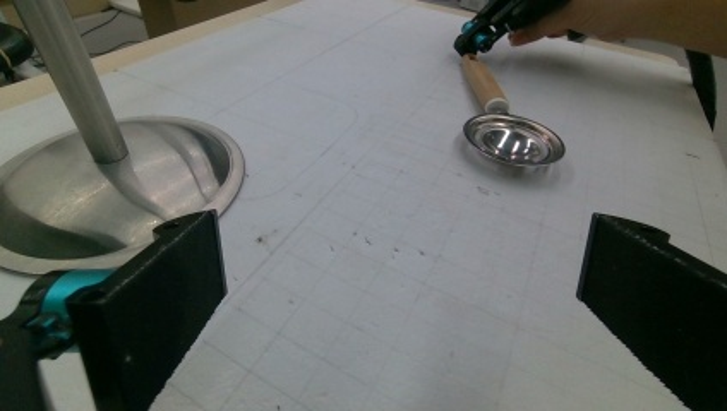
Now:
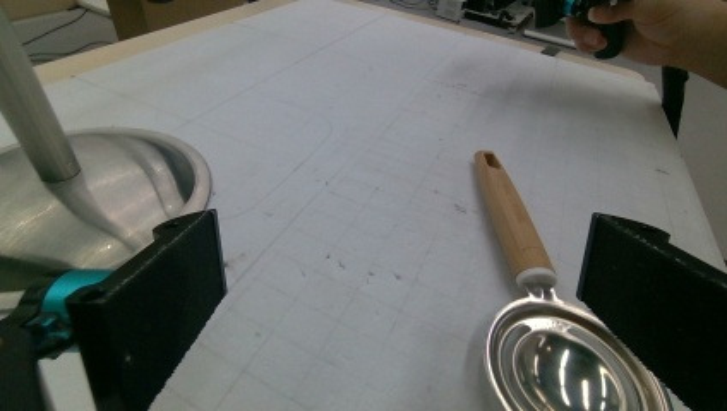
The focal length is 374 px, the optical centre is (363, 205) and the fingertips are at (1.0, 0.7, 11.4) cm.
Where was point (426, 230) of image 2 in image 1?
[449, 210]
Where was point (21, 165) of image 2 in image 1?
[78, 147]
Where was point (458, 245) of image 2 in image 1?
[481, 225]
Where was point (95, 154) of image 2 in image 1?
[138, 140]
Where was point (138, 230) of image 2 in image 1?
[179, 208]
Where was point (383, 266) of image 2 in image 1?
[408, 243]
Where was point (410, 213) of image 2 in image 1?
[434, 194]
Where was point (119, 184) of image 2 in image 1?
[162, 165]
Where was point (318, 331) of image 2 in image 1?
[346, 300]
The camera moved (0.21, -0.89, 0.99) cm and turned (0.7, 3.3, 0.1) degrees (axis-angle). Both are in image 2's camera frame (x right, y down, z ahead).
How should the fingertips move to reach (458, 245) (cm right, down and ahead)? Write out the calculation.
In image 1: (481, 225)
Lens distortion: small
With the camera's turn undone = (481, 225) rotated by (-0.7, -3.3, -0.1) degrees = (458, 229)
Shift in y = 229 − 245 = -16 px
Pixels from centre = 229 − 205 = 24 px
Depth = (focal length × move down − pixels from centre × move ahead) / shift = (374 × (-0.89) − 24 × 0.99) / (-16) = (-332.86 − 23.76) / (-16) = -356.62 / (-16) = 22.3 cm
Right of the camera = (x − centre x) × depth / focal length = (458 − 363) × 22.3 / 374 = 5.7 cm
Down from the camera = (y − centre y) × depth / focal length = (245 − 205) × 22.3 / 374 = 2.4 cm
Offset = (right, down, depth) − fingertips = (5.7, 2.4, 22.3) − (1.0, 0.7, 11.4) = (4.7, 1.7, 10.9) cm
Between the fingers? no
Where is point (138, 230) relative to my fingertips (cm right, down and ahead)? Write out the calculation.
In image 1: (179, 208)
Lens distortion: small
With the camera's turn undone = (179, 208) rotated by (-0.7, -3.3, -0.1) degrees = (151, 213)
Shift in y = 213 − 230 = -17 px
Pixels from centre = 213 − 205 = 8 px
Depth = (focal length × move down − pixels from centre × move ahead) / shift = (374 × (-0.89) − 8 × 0.99) / (-17) = (-332.86 − 7.92) / (-17) = -340.78 / (-17) = 20.0 cm
Right of the camera ≈ -12.2 cm
Down from the camera ≈ 1.3 cm
Offset = (right, down, depth) − fingertips = (-12.2, 1.3, 20.0) − (1.0, 0.7, 11.4) = (-13.2, 0.6, 8.6) cm
Between the fingers? no
